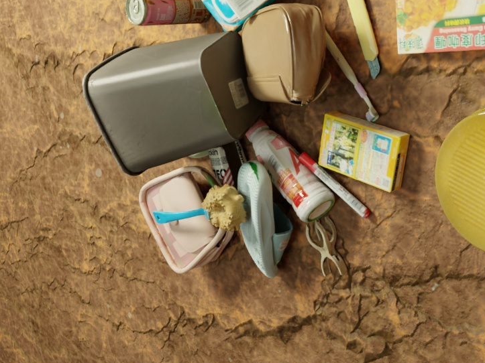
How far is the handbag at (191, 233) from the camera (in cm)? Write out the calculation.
Edge pixels: (169, 172), (207, 264)
Actual span parallel to the image plane ≈ 19.0 cm
Apparent span = sqrt((207 - 169)^2 + (264 - 172)^2) = 100 px
Focal length ≈ 620 px
Distance = focal length * actual span / apparent span = 620 * 19.0 / 100 = 117.8 cm
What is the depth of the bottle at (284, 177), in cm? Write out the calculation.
Edge pixels: (248, 129), (325, 214)
Actual span parallel to the image plane ≈ 19.1 cm
Apparent span = sqrt((325 - 248)^2 + (214 - 129)^2) = 115 px
Distance = focal length * actual span / apparent span = 620 * 19.1 / 115 = 103.0 cm
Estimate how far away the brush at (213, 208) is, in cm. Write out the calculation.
Edge pixels: (152, 211), (246, 220)
Actual span parallel to the image plane ≈ 16.6 cm
Apparent span = sqrt((246 - 152)^2 + (220 - 211)^2) = 94 px
Distance = focal length * actual span / apparent span = 620 * 16.6 / 94 = 109.5 cm
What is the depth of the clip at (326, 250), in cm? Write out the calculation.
Edge pixels: (321, 218), (341, 275)
Actual span parallel to the image plane ≈ 10.2 cm
Apparent span = sqrt((341 - 321)^2 + (275 - 218)^2) = 60 px
Distance = focal length * actual span / apparent span = 620 * 10.2 / 60 = 105.4 cm
